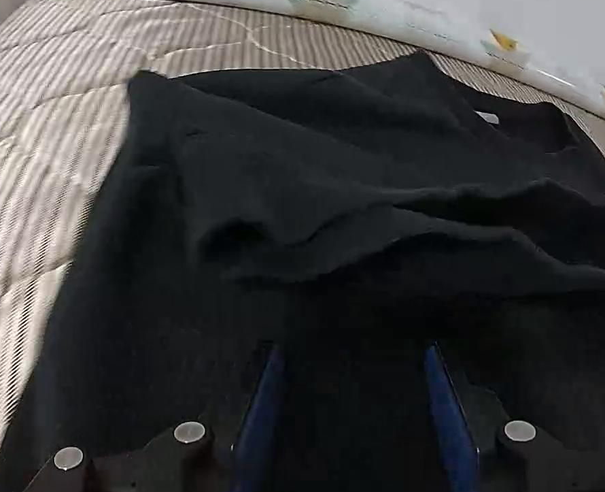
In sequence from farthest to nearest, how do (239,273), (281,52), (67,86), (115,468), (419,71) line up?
(281,52) → (419,71) → (67,86) → (239,273) → (115,468)

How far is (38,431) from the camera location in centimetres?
11.4

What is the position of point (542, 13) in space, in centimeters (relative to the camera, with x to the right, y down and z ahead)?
(32.1, -32.4, 44.3)

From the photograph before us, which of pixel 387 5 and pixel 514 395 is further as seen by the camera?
pixel 387 5

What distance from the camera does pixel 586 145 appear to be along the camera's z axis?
34.8 cm

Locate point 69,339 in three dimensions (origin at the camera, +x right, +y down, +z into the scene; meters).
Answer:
(-0.087, 0.034, 0.135)

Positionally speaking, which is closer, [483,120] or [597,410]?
[597,410]

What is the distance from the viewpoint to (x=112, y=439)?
11.9cm

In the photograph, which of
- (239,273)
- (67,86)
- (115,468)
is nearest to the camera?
(115,468)

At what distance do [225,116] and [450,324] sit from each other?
153 millimetres

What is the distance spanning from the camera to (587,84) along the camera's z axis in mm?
506

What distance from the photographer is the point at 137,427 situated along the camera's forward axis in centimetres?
12.5

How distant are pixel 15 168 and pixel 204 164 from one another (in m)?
0.12

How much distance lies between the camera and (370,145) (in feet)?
0.83

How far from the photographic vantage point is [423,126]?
27.9 cm

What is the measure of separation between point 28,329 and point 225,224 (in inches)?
3.82

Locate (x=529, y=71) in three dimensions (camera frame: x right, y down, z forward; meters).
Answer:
(0.298, -0.237, 0.466)

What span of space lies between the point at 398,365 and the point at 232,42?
30.2cm

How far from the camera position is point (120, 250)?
16.4cm

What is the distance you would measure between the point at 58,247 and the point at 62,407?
0.08 metres

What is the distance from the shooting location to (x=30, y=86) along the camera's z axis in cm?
23.8

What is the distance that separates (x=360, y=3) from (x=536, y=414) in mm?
419

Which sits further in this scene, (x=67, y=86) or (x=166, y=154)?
(x=67, y=86)
